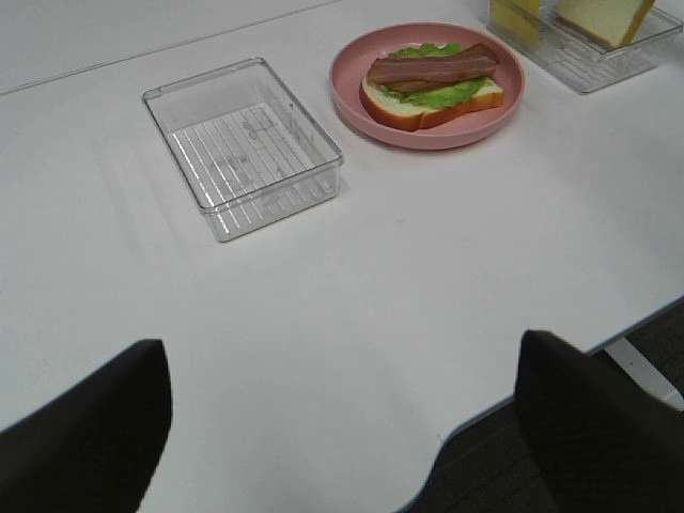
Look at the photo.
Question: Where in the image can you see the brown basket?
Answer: Not in this picture

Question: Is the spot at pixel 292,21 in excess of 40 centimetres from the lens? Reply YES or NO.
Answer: YES

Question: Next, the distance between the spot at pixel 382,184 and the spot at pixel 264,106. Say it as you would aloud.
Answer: Eighteen centimetres

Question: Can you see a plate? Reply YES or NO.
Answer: YES

